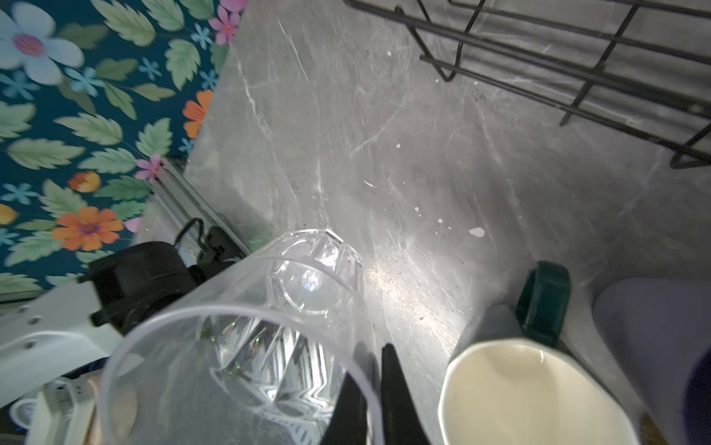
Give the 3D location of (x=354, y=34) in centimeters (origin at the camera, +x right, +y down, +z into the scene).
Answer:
(-1.5, -20.7, 30.3)

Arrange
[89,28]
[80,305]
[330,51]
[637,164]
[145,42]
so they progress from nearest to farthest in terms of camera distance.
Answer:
[637,164], [80,305], [330,51], [89,28], [145,42]

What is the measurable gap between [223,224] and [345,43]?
29.9 cm

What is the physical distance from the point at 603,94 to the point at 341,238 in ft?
0.873

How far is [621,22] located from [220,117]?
0.496 m

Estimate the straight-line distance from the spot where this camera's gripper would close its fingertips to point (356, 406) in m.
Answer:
0.029

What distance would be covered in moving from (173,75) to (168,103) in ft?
0.153

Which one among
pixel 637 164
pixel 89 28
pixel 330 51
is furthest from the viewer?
pixel 89 28

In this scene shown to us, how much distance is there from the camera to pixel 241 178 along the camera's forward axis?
0.381 metres

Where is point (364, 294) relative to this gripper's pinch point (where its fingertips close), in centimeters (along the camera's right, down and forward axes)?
(-0.3, 3.1, 18.5)

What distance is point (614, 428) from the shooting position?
0.110 metres

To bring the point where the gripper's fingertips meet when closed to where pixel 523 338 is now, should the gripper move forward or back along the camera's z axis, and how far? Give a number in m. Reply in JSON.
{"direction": "forward", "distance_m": 0.028}

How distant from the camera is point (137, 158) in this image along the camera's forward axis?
1.539 ft

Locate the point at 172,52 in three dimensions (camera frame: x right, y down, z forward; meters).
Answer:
(-0.335, -0.263, 0.426)

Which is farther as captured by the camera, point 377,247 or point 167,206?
point 167,206

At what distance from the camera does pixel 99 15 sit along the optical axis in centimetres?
35.6

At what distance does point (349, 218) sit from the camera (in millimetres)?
294

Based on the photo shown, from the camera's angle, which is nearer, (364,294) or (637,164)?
(637,164)

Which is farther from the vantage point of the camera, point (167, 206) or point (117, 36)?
point (167, 206)

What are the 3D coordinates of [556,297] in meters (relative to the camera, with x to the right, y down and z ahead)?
(0.095, 0.038, 0.125)

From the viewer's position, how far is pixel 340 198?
0.989ft

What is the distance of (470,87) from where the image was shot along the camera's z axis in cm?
24.2

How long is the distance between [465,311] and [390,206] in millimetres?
121

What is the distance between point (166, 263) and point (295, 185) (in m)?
0.162

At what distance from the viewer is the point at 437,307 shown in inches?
9.69

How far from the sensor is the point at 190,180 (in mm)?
442

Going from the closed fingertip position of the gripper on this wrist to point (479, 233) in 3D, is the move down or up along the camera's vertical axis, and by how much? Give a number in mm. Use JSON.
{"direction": "up", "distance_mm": 36}
